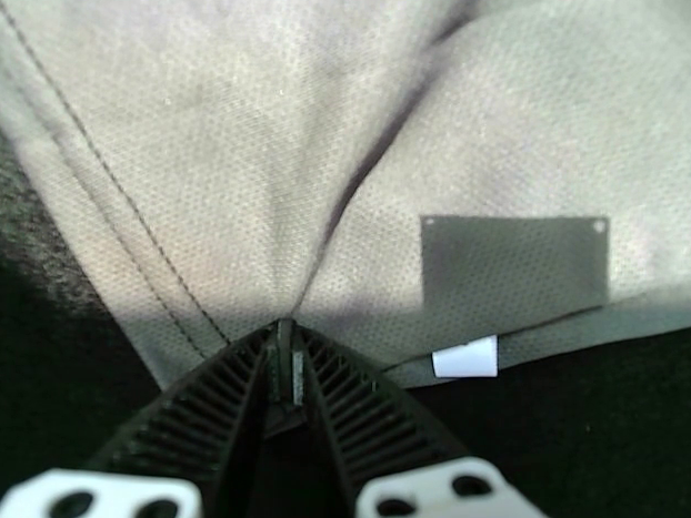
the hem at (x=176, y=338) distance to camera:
5.0 in
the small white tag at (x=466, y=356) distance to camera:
5.1 in
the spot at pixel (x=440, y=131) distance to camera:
4.8 in
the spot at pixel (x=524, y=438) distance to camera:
5.7 in
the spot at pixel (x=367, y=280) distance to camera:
4.9 in
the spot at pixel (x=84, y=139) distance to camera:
4.7 in
